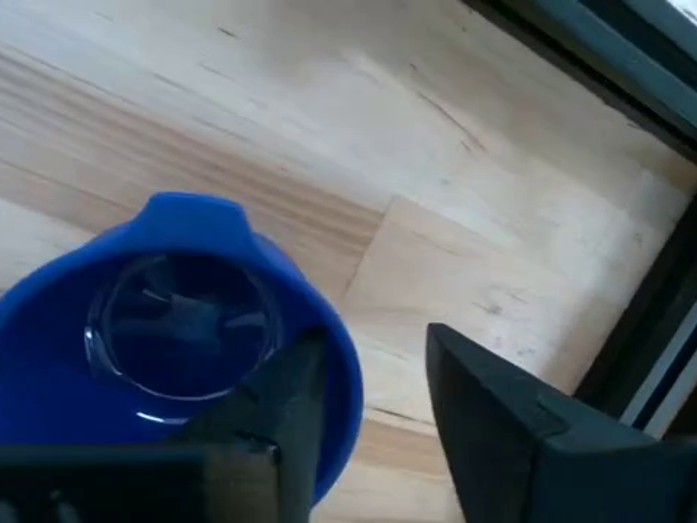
Q1. Which has the larger distance to the camera, pixel (x=217, y=183) or pixel (x=93, y=459)?
A1. Ranking pixel (x=217, y=183) and pixel (x=93, y=459) by depth, the farther comes out as pixel (x=217, y=183).

Q2. What's the 3D distance pixel (x=270, y=302) to pixel (x=118, y=339), in cm?
A2. From pixel (x=270, y=302) to pixel (x=118, y=339) it is 4.3cm.

Q3. How far is pixel (x=195, y=76) from where the picture was taken, in cm?
A3. Pixel (x=195, y=76) lies at roughly 11.5cm from the camera.

Q4. How far apart, point to point, are pixel (x=93, y=459) and pixel (x=196, y=346), in cm?
A4. Measured in 3D, the distance from pixel (x=93, y=459) to pixel (x=196, y=346) is 10.4cm.

